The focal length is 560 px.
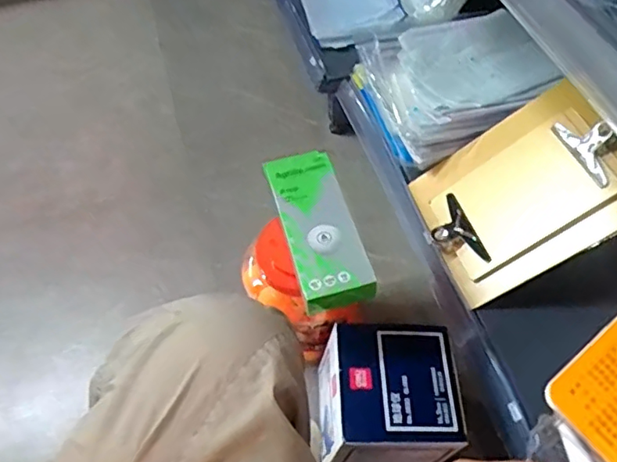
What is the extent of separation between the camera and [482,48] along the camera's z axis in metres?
0.94

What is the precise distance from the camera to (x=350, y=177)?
3.186ft

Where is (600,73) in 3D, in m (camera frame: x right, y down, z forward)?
(0.242, -0.131, 0.463)

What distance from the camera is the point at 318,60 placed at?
3.443ft

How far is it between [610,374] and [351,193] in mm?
698

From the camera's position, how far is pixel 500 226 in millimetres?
764

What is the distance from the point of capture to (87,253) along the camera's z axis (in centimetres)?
95.6

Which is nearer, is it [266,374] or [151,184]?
[266,374]

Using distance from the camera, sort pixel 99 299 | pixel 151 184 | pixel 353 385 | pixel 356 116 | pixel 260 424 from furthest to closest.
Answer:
pixel 151 184 > pixel 356 116 > pixel 99 299 > pixel 353 385 > pixel 260 424

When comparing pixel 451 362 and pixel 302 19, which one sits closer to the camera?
pixel 451 362

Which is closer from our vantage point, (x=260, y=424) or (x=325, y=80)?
(x=260, y=424)

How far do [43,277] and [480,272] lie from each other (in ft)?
2.37

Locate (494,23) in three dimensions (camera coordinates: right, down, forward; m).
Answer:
(0.316, -0.352, 0.952)

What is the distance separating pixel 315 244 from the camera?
2.168ft

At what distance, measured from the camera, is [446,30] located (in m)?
0.95

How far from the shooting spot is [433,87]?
2.906 feet

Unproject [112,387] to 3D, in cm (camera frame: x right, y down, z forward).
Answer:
(-13.1, 10.5, 38.0)

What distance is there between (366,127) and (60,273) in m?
0.59

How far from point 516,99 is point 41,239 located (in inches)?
32.91

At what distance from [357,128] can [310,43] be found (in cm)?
19.2

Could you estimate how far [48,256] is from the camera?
0.99 meters

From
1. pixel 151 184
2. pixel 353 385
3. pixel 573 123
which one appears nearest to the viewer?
pixel 353 385

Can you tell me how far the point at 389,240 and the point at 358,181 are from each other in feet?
0.37
